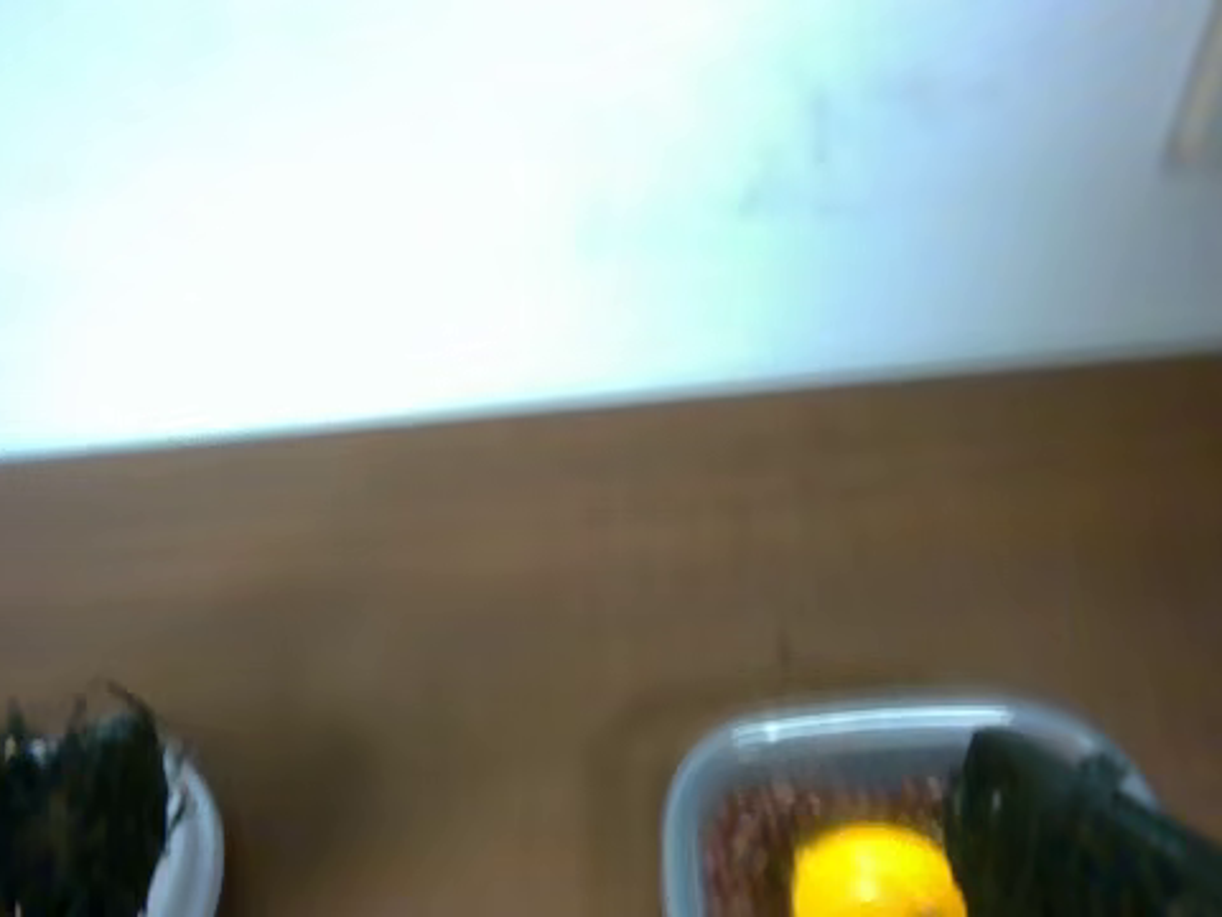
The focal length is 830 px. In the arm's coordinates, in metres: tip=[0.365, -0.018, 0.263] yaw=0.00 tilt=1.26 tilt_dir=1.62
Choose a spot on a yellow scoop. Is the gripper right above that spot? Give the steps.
Yellow scoop: at (871, 869)
Where the gripper would land: below the picture
Offset right in the picture ≈ 0.073 m
Offset up in the picture ≈ 0.065 m
Picture right, in the arm's axes = (cos(yaw), sin(yaw)) = (cos(0.00), sin(0.00)) = (1.000, 0.000)
Picture up, in the arm's axes = (-sin(yaw), cos(yaw)) = (0.000, 1.000)
Move = offset right * picture right + offset up * picture up = 0.073 * (1.000, 0.000) + 0.065 * (0.000, 1.000) = (0.073, 0.065) m
Target = tip + move = (0.365, -0.018) + (0.073, 0.065) = (0.438, 0.047) m
Distance to move = sqrt(0.073^2 + 0.065^2) = 0.098 m
Lined up (within 0.02 m)? 0.098 >= 0.02, so no
